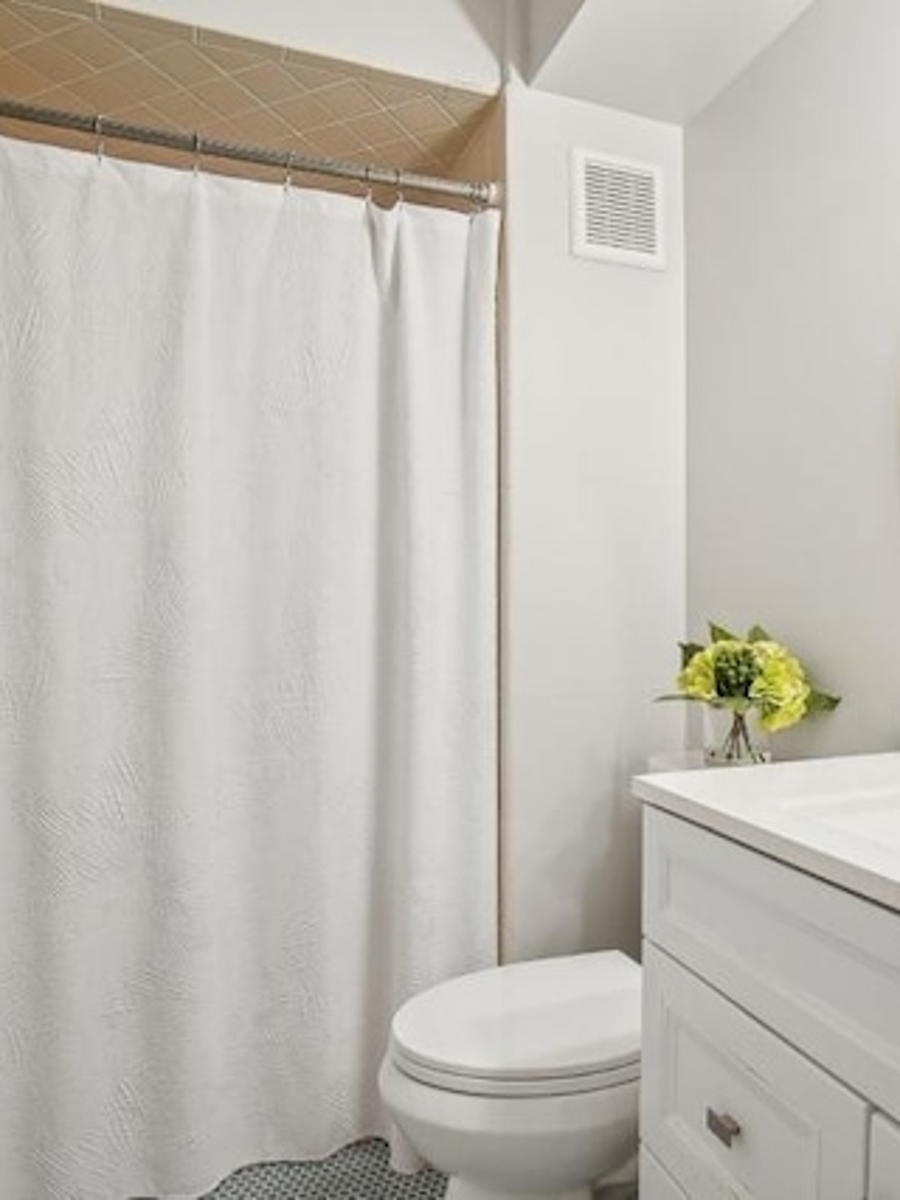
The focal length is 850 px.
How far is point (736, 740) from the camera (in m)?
1.485
